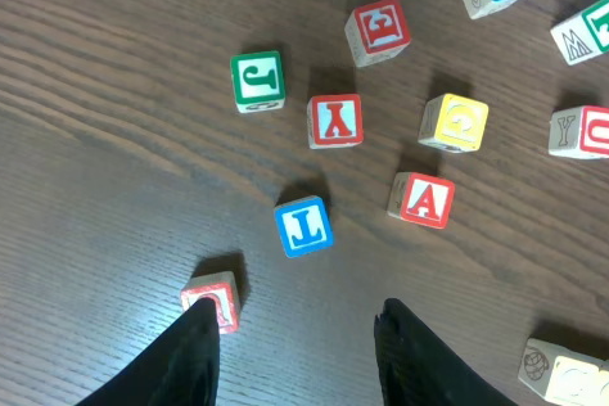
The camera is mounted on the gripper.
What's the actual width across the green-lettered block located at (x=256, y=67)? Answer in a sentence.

A gripper closing on the green-lettered block located at (x=256, y=67) needs an opening of about 0.030 m.

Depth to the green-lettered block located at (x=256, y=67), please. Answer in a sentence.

Looking through the camera, the green-lettered block located at (x=256, y=67) is about 0.251 m away.

